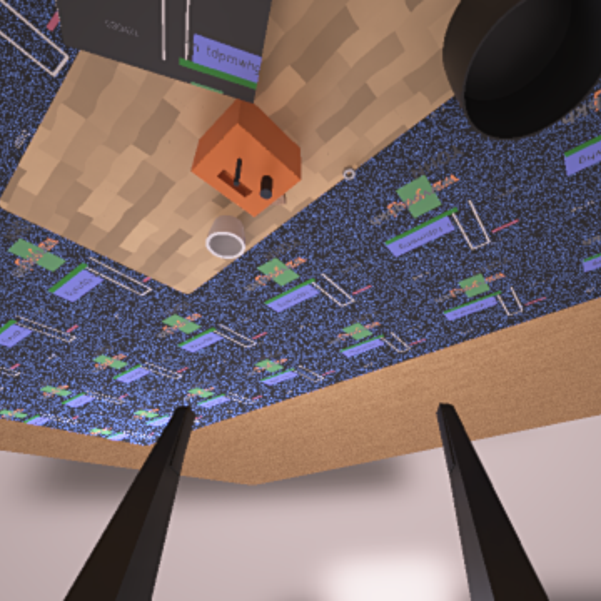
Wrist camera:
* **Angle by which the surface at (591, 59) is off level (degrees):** 90
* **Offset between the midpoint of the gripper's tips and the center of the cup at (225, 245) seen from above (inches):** 9.4
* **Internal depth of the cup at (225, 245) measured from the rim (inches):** 1.3
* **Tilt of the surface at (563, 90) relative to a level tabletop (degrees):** 89
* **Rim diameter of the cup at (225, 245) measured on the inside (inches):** 1.6
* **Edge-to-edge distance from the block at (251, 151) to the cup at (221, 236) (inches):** 2.1
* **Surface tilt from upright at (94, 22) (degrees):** 90
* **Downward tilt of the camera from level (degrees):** 36
